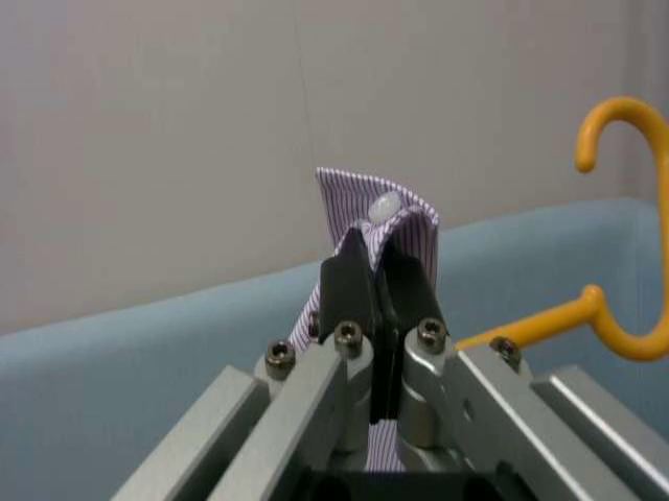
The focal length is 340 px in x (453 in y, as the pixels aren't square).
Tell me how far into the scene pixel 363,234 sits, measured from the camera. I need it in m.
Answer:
It's roughly 0.148 m from the lens.
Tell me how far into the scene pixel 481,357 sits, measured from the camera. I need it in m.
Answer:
It's roughly 0.080 m from the lens.
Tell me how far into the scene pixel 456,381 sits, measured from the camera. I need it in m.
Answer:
It's roughly 0.083 m from the lens.
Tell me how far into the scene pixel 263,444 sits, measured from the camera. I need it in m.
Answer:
It's roughly 0.063 m from the lens.
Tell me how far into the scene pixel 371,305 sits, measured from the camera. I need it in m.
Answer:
It's roughly 0.113 m from the lens.
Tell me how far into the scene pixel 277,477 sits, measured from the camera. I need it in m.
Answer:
It's roughly 0.057 m from the lens.
